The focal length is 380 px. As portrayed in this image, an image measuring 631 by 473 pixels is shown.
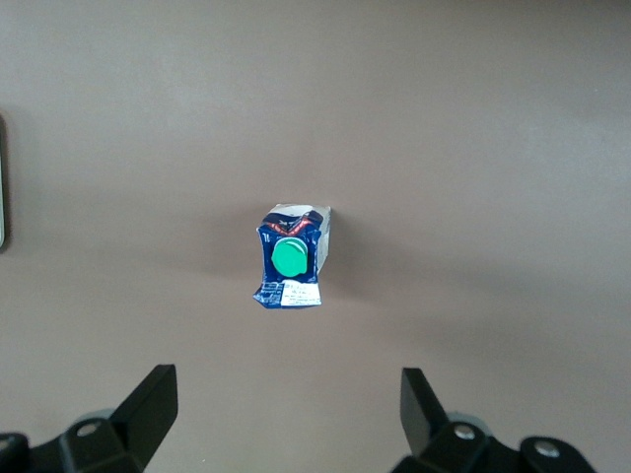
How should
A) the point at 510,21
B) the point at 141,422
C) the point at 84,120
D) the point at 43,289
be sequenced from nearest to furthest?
the point at 141,422, the point at 510,21, the point at 84,120, the point at 43,289

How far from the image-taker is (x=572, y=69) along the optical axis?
0.47m

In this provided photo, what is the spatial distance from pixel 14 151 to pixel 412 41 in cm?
56.9

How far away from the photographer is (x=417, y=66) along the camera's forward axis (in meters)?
0.48

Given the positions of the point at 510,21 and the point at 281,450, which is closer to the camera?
the point at 510,21

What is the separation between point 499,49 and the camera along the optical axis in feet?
1.55

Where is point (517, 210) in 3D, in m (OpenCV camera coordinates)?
(0.267, -0.037, 0.509)

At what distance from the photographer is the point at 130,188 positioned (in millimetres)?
538

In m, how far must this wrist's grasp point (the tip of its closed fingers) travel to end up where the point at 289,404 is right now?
0.47

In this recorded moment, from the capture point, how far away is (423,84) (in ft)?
1.60

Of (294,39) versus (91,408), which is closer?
(294,39)

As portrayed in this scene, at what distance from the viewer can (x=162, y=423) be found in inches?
5.37

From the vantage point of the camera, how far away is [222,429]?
60.5 cm

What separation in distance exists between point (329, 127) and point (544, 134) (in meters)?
0.28

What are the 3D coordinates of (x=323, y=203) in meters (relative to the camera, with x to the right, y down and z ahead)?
(0.008, -0.047, 0.524)

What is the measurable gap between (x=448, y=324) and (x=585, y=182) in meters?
0.26

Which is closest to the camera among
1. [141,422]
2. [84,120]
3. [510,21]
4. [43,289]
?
[141,422]

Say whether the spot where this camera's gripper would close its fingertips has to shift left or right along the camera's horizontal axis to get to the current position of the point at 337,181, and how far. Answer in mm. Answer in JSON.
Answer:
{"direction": "right", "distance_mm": 37}

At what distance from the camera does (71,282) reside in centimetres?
57.2

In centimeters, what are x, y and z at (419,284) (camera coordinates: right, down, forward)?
(14.3, 6.5, 53.7)

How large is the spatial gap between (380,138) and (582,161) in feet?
0.87

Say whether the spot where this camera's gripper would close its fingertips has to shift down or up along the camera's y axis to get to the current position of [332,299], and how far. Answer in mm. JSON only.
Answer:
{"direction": "down", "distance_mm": 28}

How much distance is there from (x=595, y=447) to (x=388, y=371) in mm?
331

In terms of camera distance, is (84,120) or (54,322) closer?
(84,120)

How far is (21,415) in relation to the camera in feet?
2.05

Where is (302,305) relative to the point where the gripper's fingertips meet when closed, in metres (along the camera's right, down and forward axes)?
(-0.004, 0.002, 0.184)

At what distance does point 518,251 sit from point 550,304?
0.303ft
